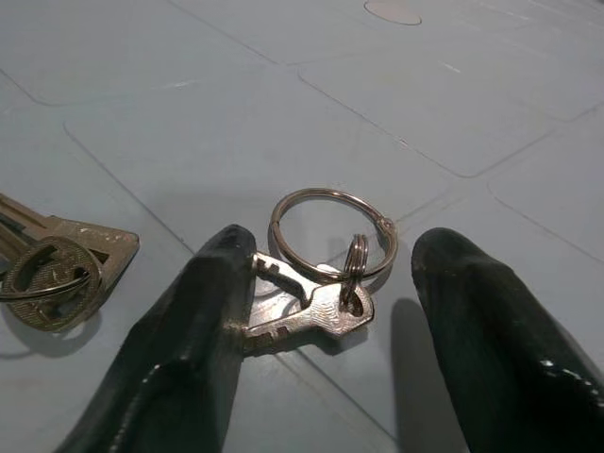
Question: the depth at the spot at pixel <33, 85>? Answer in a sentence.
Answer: The spot at pixel <33, 85> is at a depth of 150 mm.

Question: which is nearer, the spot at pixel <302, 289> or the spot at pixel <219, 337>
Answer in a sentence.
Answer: Of the spot at pixel <302, 289> and the spot at pixel <219, 337>, the lower depth value goes to the spot at pixel <219, 337>.

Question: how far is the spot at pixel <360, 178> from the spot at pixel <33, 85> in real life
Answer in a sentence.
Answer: The real-world distance between the spot at pixel <33, 85> and the spot at pixel <360, 178> is approximately 132 mm.

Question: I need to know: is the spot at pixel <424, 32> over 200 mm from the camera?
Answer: yes

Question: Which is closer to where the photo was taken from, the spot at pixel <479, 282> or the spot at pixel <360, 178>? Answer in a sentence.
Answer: Between the spot at pixel <479, 282> and the spot at pixel <360, 178>, the one closer to the camera is the spot at pixel <479, 282>.

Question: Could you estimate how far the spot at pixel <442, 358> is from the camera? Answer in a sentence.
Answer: Seen from the camera, the spot at pixel <442, 358> lies at a depth of 90 mm.

